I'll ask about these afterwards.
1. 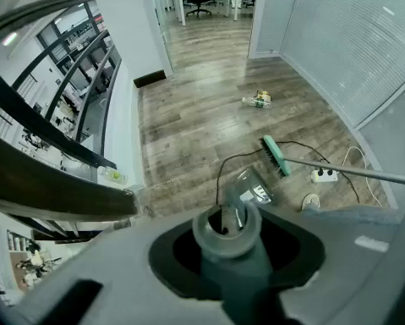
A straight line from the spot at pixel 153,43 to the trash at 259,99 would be 100.3cm long.
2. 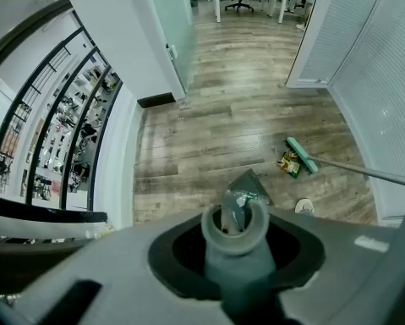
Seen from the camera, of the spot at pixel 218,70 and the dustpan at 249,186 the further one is the spot at pixel 218,70.
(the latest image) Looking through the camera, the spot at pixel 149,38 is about 48.9cm away.
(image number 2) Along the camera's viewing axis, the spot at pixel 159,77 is 74.9cm out.
